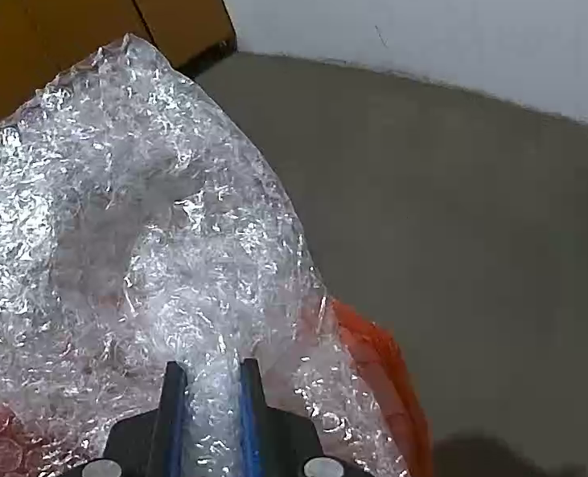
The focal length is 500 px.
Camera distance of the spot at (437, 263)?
95.0 cm.
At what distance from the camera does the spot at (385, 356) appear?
It's 25.8 cm away.
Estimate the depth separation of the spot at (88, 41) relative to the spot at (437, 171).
45.2 cm behind.
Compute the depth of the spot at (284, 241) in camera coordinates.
13.7 cm.
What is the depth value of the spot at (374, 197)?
Estimated at 114.4 cm.
